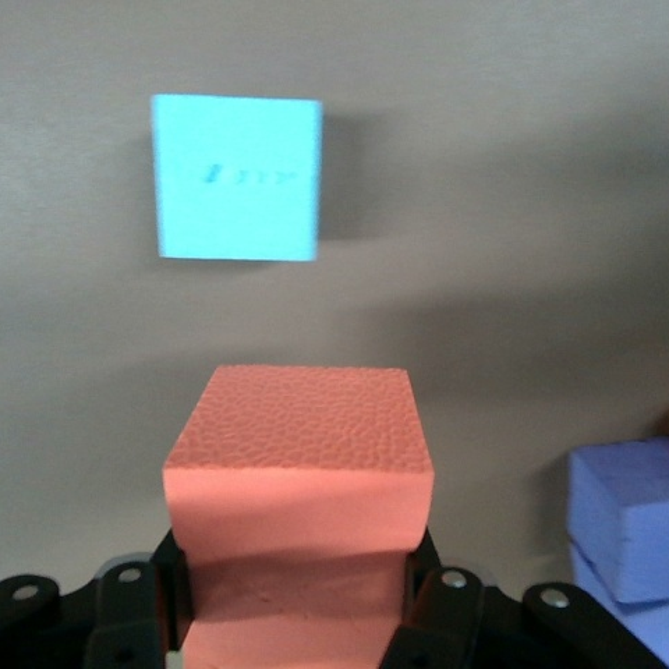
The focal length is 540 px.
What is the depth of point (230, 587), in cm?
12.7
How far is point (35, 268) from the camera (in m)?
0.270
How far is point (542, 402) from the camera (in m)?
0.303
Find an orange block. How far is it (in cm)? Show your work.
Location: (297, 473)
Opposite edges: (170, 517), (427, 517)
Apparent size = 427 - 170 = 257 px
True size ~ 5.8 cm
Distance = focal length * true size / apparent size = 540 * 5.8 / 257 = 12.2 cm
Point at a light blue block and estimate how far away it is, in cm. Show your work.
Location: (236, 159)
Opposite edges: (155, 175), (318, 180)
Apparent size = sqrt((318 - 155)**2 + (180 - 175)**2) = 163 px
True size ~ 6.1 cm
Distance = focal length * true size / apparent size = 540 * 6.1 / 163 = 20.2 cm
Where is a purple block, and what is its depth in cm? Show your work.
Location: (657, 519)
Opposite edges: (649, 439), (667, 598)
Apparent size = sqrt((667 - 649)**2 + (598 - 439)**2) = 160 px
True size ~ 8.3 cm
Distance = focal length * true size / apparent size = 540 * 8.3 / 160 = 28.0 cm
